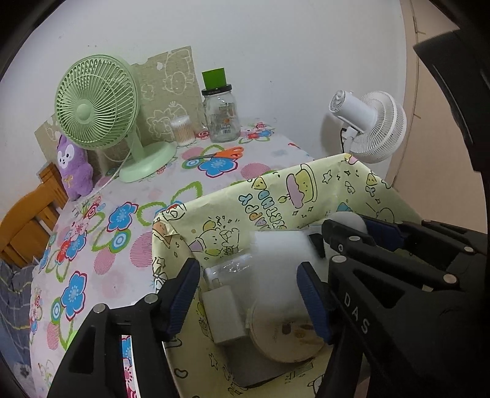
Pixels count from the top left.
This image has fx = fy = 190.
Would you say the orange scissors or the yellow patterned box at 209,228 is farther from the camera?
The orange scissors.
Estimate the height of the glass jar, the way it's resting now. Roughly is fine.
Approximately 5 inches.
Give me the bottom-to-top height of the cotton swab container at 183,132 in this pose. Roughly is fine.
Approximately 3 inches.
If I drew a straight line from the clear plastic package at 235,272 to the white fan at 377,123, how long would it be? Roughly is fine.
Approximately 25 inches.
